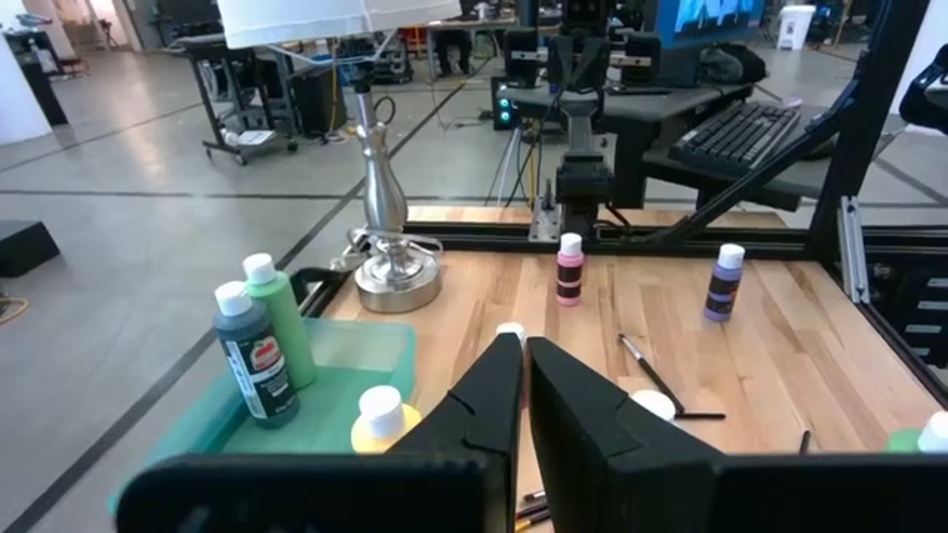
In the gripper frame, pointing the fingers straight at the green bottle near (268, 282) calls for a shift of 0.19 m left and 0.09 m down.
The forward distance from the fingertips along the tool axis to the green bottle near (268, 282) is 0.28 m.
